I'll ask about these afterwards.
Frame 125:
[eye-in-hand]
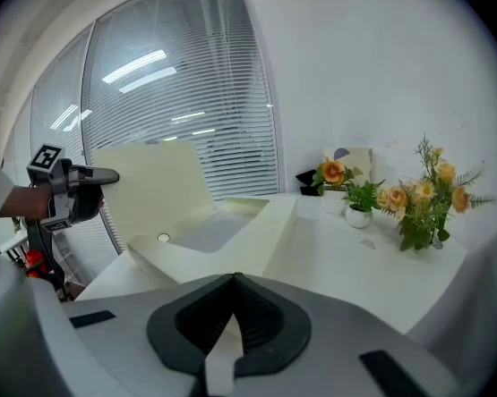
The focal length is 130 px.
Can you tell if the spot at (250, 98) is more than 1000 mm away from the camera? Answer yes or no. no
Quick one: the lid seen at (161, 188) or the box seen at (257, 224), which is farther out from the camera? the lid
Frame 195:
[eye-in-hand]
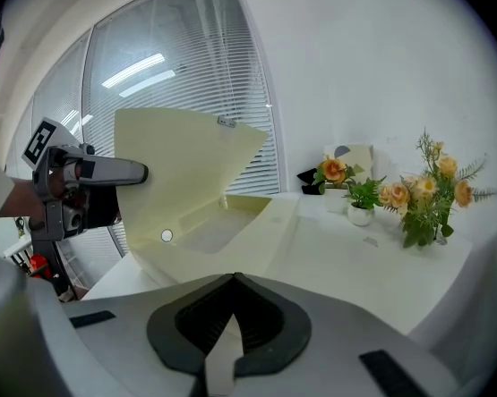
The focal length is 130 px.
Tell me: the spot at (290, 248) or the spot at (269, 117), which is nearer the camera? the spot at (290, 248)
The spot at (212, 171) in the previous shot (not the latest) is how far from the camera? 604 mm
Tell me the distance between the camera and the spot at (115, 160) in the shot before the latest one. 214 mm
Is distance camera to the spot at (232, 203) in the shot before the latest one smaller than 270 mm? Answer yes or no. no
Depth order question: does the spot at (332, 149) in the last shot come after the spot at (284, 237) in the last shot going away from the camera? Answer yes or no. yes
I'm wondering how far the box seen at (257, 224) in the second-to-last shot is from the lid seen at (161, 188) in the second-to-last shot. 246 mm
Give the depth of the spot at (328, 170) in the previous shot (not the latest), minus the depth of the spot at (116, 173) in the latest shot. 222 mm
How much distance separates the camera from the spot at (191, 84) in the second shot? 496 mm
